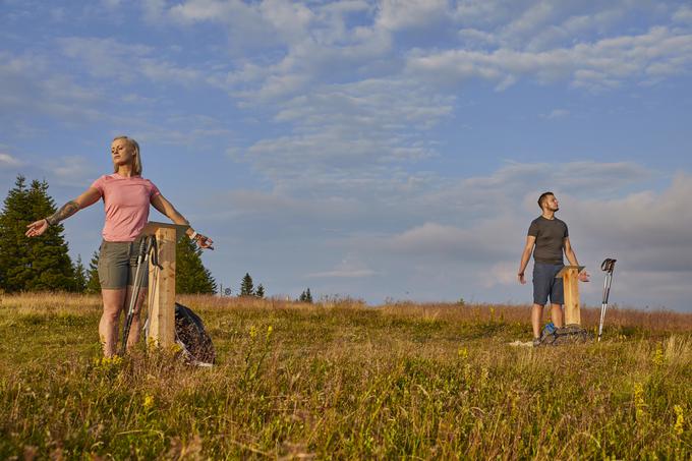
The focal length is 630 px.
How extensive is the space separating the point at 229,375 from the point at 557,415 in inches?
104

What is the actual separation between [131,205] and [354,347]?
336 cm

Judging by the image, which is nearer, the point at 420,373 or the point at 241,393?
the point at 241,393

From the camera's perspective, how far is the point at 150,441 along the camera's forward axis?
3734mm

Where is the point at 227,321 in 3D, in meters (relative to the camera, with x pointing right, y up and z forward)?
(-2.76, -2.11, 14.76)

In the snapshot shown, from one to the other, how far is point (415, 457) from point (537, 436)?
121cm

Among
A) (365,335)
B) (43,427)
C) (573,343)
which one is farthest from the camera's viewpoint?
(365,335)

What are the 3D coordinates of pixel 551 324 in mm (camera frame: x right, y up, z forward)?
(3702, -1690, 11461)

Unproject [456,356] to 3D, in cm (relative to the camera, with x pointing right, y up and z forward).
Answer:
(135, -154, 776)

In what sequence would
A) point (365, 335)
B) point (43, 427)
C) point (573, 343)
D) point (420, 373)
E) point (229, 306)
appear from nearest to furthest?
point (43, 427), point (420, 373), point (573, 343), point (365, 335), point (229, 306)

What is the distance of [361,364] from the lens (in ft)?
20.4

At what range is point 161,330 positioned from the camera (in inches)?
264

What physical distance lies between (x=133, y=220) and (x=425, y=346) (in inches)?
151

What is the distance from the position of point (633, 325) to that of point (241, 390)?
1462cm

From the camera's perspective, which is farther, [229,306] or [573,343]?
[229,306]

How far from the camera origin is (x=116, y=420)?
4.04 meters

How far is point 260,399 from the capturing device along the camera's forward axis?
4559 mm

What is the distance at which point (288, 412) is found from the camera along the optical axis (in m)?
4.41

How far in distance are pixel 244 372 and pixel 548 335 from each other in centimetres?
757

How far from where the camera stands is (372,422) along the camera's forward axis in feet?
14.0

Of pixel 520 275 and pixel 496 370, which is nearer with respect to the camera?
pixel 496 370

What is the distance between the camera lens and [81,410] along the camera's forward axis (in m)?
4.18

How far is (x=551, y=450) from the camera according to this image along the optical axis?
12.8ft
